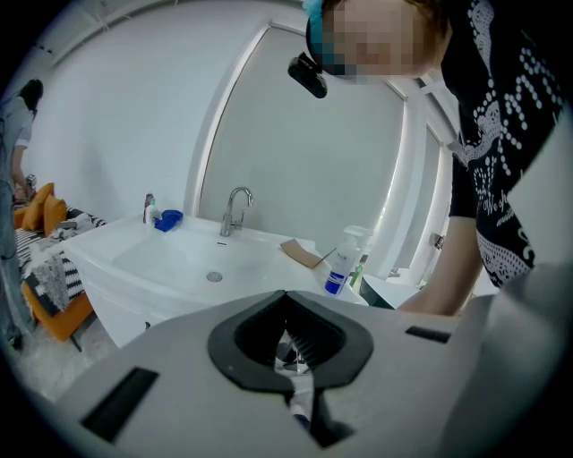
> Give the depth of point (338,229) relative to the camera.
Depth: 1.065 m.
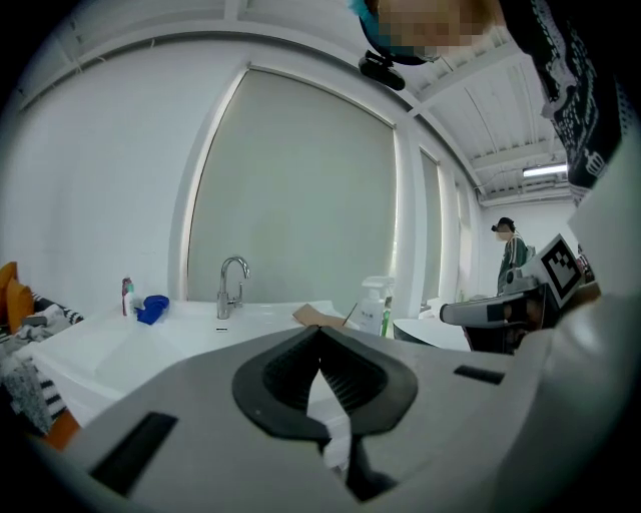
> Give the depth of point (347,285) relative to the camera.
Depth: 1.076 m.
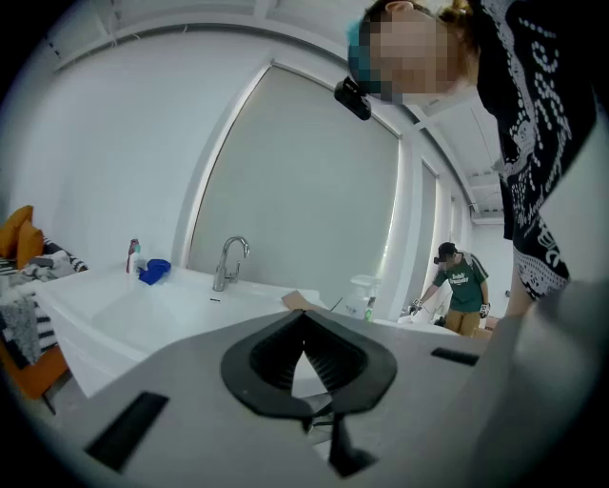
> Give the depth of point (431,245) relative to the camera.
Depth: 1.639 m.
